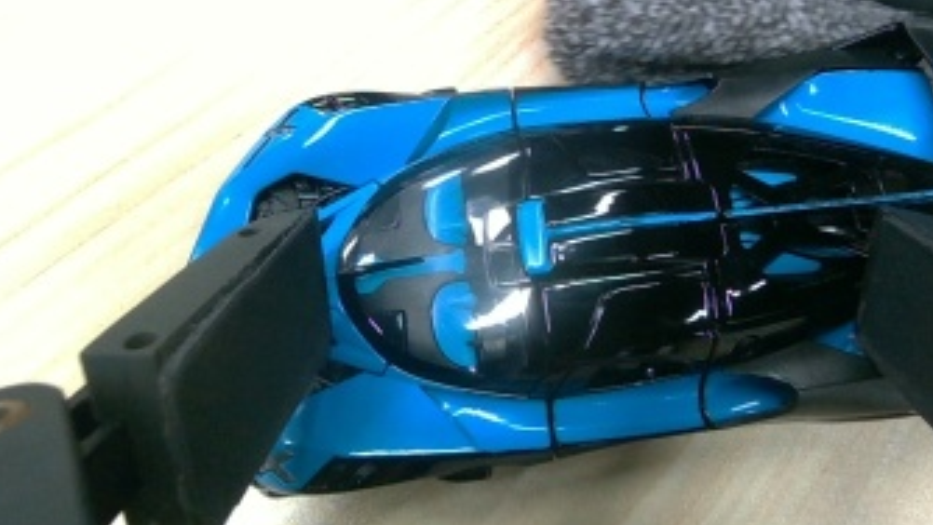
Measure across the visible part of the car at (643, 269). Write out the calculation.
True span: about 6.2 cm
Endpoints: (619, 85), (665, 434)
Span in pixels = sqrt((665 - 619)^2 + (434 - 85)^2) = 352 px
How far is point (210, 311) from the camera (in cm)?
6.4
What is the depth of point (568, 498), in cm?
11.1
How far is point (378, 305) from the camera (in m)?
0.10
